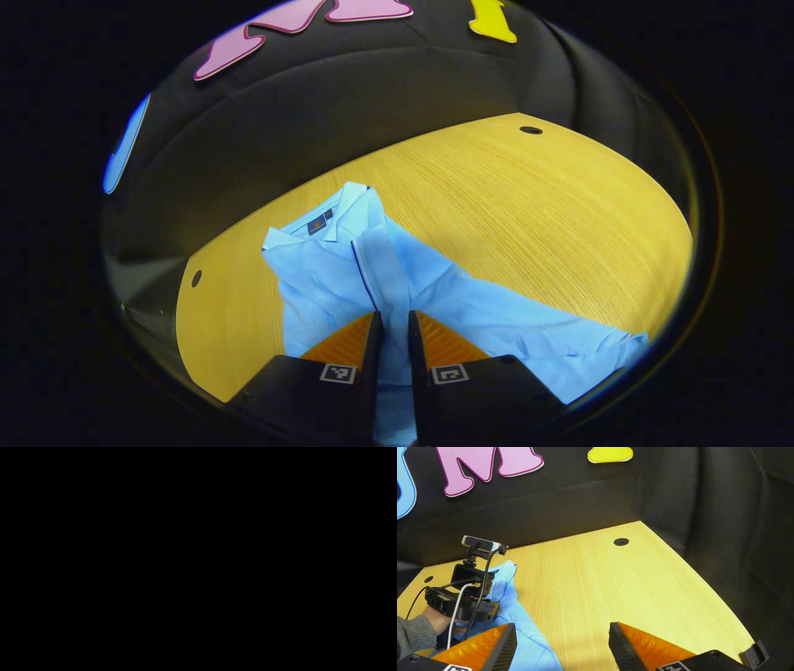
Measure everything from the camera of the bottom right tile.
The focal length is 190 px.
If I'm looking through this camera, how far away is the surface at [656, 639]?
It's 11.5 centimeters away.
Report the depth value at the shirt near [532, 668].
28.1 centimeters or so.
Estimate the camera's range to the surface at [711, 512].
It's about 61.8 centimeters away.
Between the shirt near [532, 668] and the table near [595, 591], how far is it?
24.7 centimeters
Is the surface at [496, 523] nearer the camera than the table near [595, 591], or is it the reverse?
The table near [595, 591] is closer.
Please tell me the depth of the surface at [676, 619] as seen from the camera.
Close to 34.1 centimeters.
